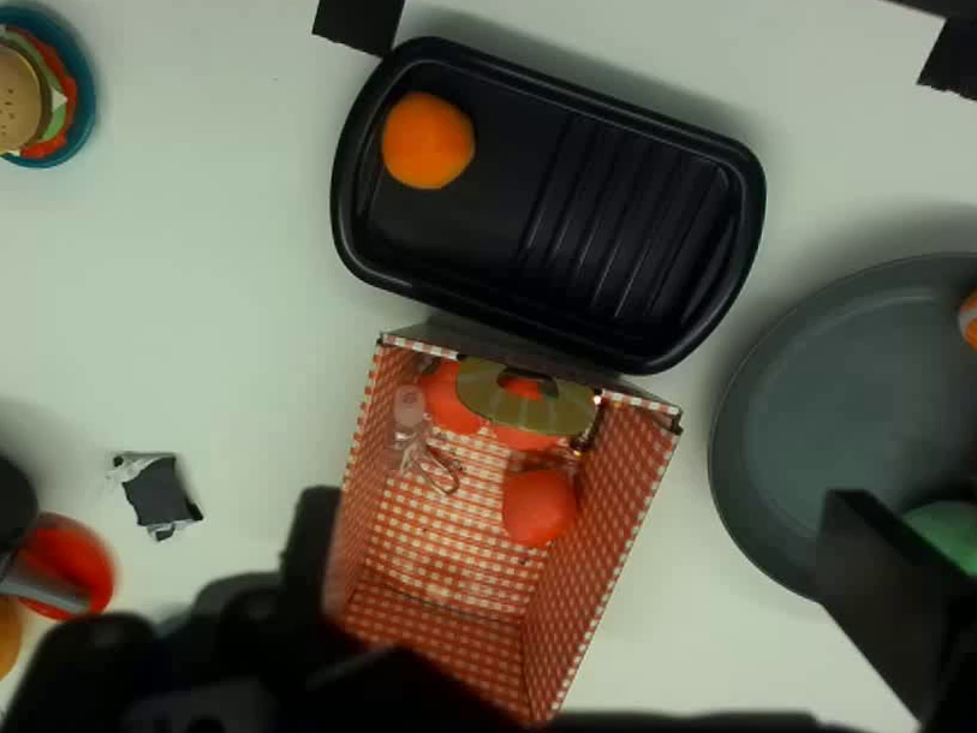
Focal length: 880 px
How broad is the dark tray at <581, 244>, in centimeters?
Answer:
Probably around 15.2 centimeters.
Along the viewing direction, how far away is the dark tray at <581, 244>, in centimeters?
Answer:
The depth is 55.7 centimeters.
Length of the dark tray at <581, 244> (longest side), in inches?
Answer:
Roughly 10.2 inches.
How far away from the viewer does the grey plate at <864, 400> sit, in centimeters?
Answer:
It's roughly 57.0 centimeters from the lens.
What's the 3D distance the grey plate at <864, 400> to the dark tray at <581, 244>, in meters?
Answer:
roughly 0.211 meters
